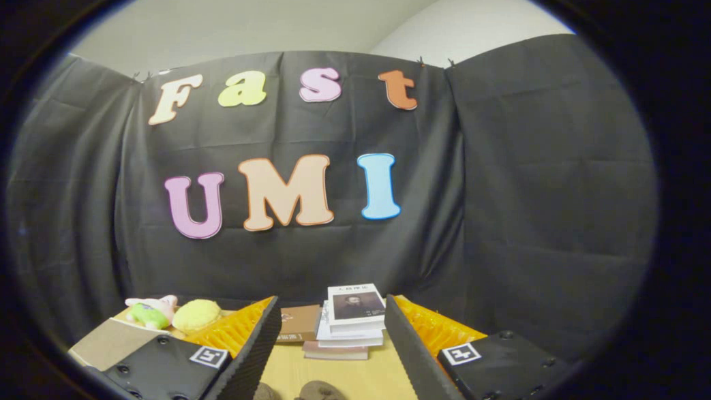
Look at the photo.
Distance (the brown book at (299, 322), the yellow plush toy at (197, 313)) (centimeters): 31.7
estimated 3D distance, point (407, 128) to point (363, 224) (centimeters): 55.0
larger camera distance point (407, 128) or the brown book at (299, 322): point (407, 128)
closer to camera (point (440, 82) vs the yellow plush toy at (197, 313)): yellow plush toy at (197, 313)
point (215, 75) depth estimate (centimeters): 78.3
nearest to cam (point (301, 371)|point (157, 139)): point (301, 371)
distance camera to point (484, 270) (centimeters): 88.4
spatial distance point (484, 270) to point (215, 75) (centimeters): 169.3
